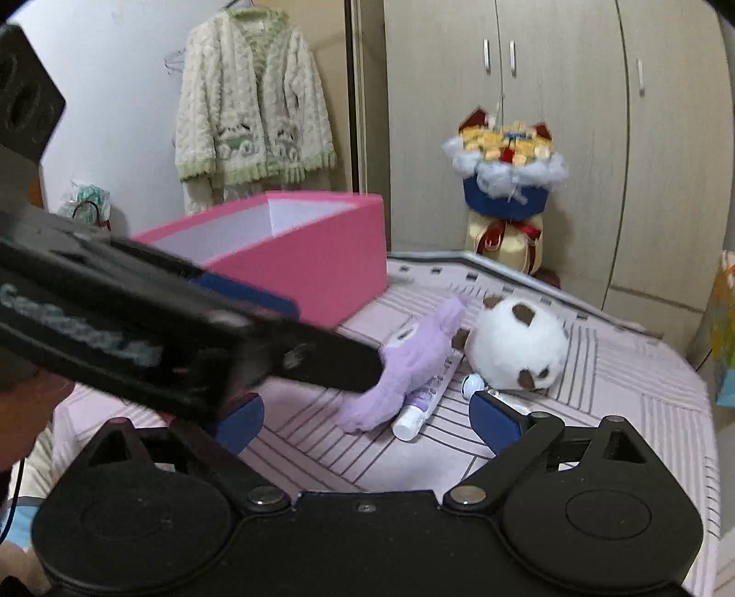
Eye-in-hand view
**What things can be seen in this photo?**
There is a purple plush, a white plush with brown patches, tubes, a pink box, a cardigan, a bouquet-like arrangement and some cupboards.

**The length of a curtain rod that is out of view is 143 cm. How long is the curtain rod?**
The curtain rod is 143 cm long.

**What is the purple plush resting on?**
The purple plush is on the table with the striped cover.

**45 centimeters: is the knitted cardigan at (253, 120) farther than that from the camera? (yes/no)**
yes

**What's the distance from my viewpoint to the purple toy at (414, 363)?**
around 21.9 centimeters

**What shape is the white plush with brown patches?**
Round, like a ball

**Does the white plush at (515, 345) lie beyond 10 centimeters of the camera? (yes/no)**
yes

